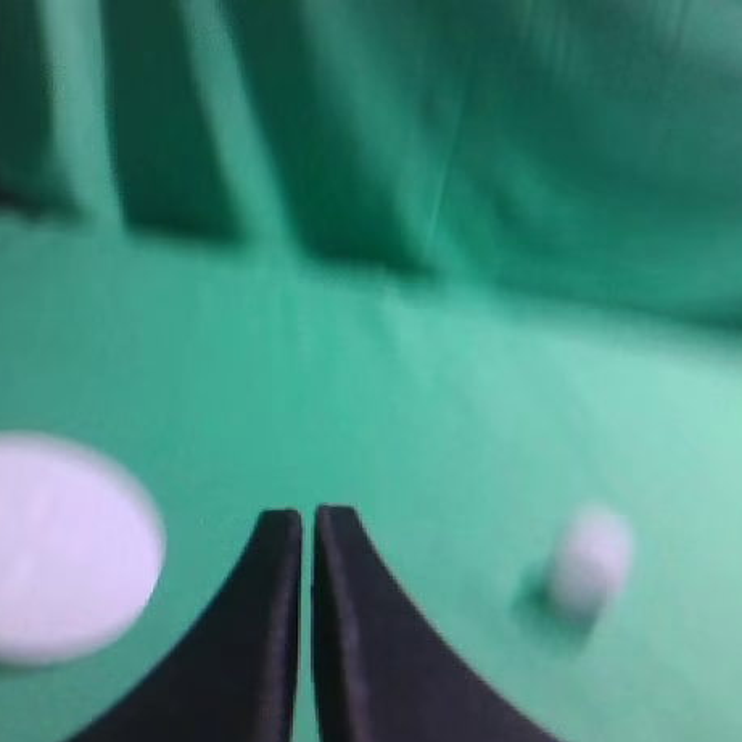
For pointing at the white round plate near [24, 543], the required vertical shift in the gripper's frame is down.
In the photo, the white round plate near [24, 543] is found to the left of the gripper.
